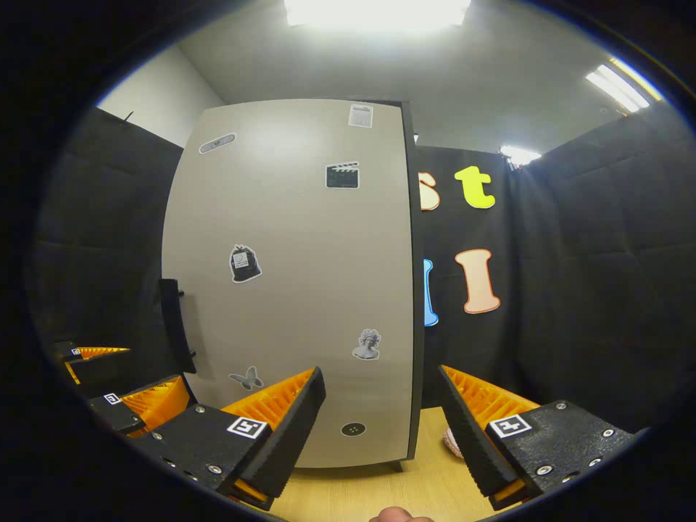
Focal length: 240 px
Input: Is the surface at (298, 191) nearer than 60 cm to the camera or not? True or false?
Output: True
Input: Is the surface at (380, 299) nearer than 40 cm to the camera or not? True or false?
Output: True
Input: Is the surface at (429, 380) nearer than 100 cm to the camera or not? True or false?
Output: True
Input: Is the surface at (538, 296) nearer than 50 cm to the camera or not? True or false?
Output: False
Input: Is the surface at (508, 198) nearer than 200 cm to the camera or not? True or false?
Output: True
Input: Is the surface at (370, 220) nearer than 18 cm to the camera or not? True or false?
Output: False
Input: What is the distance between the camera and the surface at (360, 235)?
Output: 26.6 cm.
Input: Compute the norm of the vector from the surface at (429, 380) to the surface at (380, 299).
Output: It comes to 74.1 cm.
